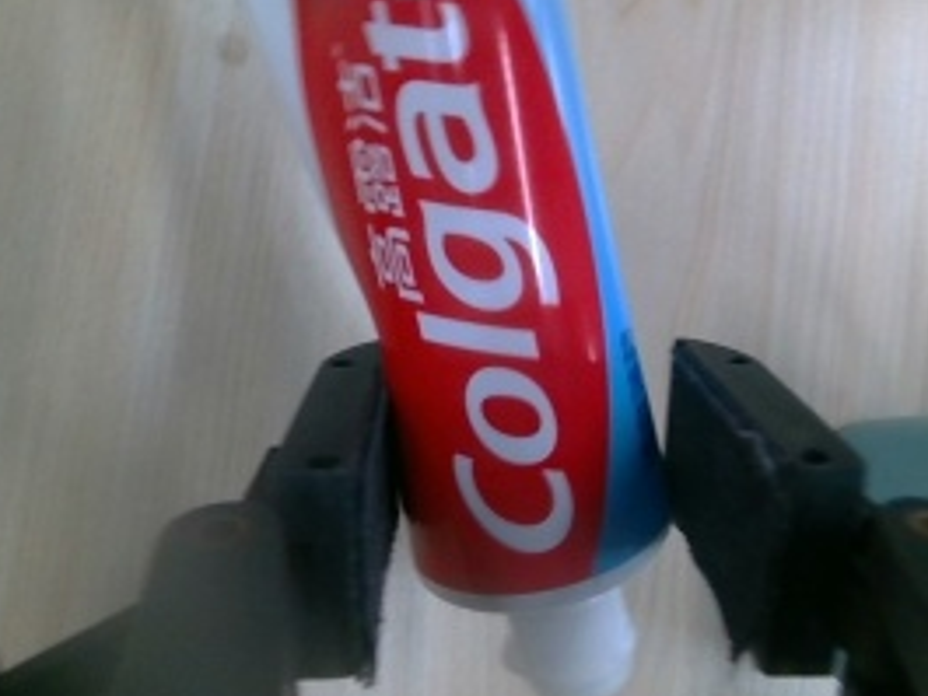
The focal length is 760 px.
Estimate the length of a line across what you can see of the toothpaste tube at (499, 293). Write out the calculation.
Real span ≈ 2.5 cm
Edge pixels: (378, 330), (613, 259)
Apparent span = √((613 - 378)² + (330 - 259)²) = 245 px
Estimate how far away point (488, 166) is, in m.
0.070
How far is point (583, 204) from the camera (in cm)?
7.3
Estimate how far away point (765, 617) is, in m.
0.073
